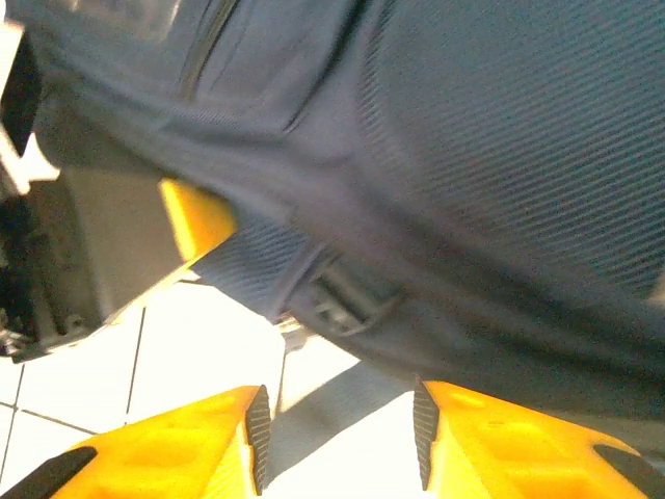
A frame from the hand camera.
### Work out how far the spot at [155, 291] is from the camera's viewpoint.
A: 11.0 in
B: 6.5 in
B

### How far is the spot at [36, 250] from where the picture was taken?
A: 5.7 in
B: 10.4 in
A

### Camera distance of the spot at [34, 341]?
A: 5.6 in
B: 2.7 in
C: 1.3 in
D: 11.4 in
A

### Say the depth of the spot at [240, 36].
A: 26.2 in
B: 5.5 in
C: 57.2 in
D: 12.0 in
B

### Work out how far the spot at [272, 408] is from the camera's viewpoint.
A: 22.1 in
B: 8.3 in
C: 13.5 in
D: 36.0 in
B

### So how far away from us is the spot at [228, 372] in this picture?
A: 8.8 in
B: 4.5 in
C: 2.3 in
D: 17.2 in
A

